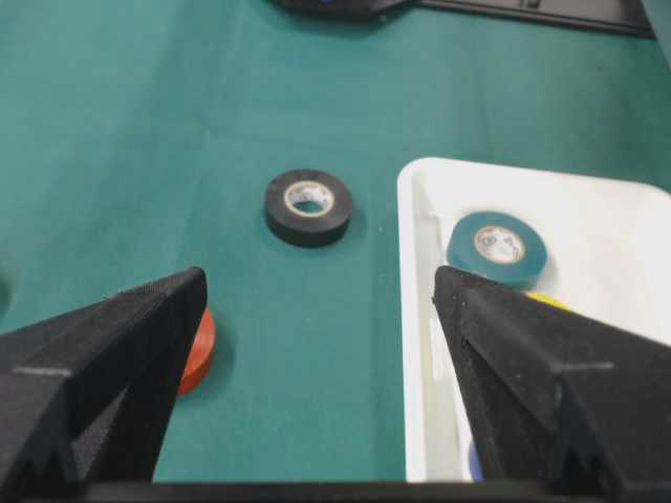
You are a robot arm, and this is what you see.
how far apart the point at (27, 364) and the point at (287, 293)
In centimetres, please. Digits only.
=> 37.0
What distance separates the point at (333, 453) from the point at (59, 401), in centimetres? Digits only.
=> 31.8
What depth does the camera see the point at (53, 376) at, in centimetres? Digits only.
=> 8.9
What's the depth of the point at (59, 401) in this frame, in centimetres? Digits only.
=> 8.9
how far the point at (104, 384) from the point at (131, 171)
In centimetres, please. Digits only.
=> 43.8
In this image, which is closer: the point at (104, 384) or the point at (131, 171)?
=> point at (104, 384)
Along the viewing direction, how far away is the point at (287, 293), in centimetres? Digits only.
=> 46.1
